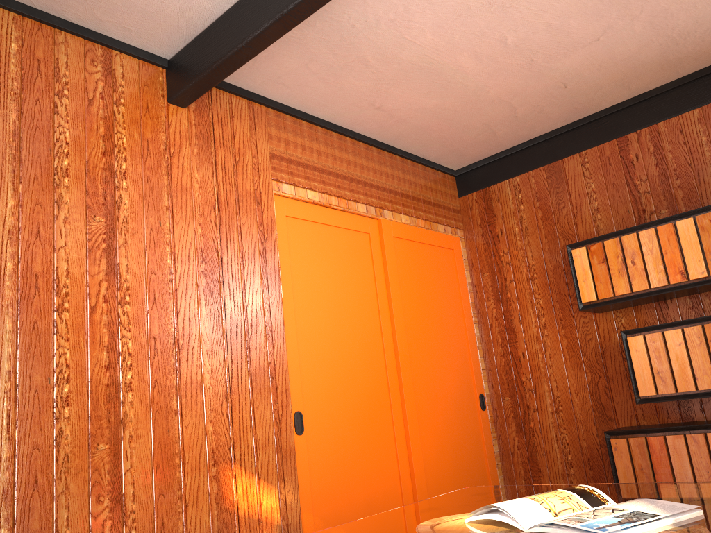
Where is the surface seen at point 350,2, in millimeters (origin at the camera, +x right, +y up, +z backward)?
(-22, 1095, -2552)

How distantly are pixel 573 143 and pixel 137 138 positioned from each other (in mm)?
2680

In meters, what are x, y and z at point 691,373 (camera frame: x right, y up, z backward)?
(1.68, -0.53, -3.07)

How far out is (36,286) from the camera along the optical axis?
214 cm

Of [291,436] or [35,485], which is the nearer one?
[35,485]

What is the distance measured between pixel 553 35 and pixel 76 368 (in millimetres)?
2556

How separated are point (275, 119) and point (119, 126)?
36.3 inches

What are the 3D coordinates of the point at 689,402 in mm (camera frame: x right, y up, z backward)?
(1808, -735, -3336)

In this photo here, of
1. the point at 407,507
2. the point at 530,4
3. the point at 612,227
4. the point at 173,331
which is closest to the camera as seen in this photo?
the point at 407,507

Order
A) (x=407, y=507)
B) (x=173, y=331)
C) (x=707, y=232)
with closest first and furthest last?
(x=407, y=507) < (x=173, y=331) < (x=707, y=232)

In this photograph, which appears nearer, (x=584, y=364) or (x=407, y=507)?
(x=407, y=507)

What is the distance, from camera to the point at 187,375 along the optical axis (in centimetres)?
249

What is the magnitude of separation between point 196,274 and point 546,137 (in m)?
2.54

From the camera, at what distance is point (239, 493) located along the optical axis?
8.30 feet

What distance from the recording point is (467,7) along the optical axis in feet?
8.78

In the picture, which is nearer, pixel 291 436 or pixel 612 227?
pixel 291 436

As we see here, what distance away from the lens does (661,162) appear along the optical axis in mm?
3560

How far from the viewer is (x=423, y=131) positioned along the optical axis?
381 cm

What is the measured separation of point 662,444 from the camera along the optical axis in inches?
123

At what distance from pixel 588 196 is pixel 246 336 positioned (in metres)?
2.34

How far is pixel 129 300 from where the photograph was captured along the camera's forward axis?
7.82 feet

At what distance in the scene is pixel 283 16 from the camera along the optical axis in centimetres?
226

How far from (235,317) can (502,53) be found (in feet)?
6.00
